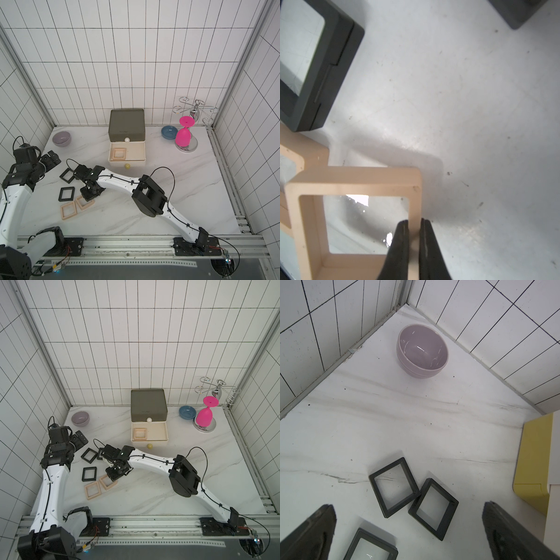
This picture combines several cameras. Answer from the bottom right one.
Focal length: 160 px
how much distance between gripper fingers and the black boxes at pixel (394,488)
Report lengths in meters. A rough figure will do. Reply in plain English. Distance from the claw tips to the black boxes at pixel (394,488) is estimated at 0.20 m.
